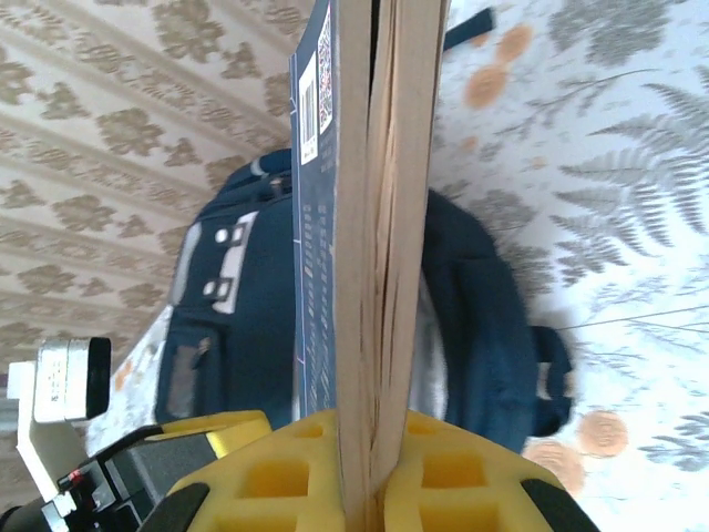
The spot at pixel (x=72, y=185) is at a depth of 53.0 cm.
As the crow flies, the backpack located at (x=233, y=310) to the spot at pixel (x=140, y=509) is 22.8 cm.
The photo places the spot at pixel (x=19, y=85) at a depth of 43.1 cm.
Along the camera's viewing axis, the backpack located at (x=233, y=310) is 41.3 cm out.
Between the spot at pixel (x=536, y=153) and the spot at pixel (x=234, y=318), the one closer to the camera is the spot at pixel (x=536, y=153).
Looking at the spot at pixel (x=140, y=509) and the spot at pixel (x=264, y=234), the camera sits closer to the spot at pixel (x=140, y=509).
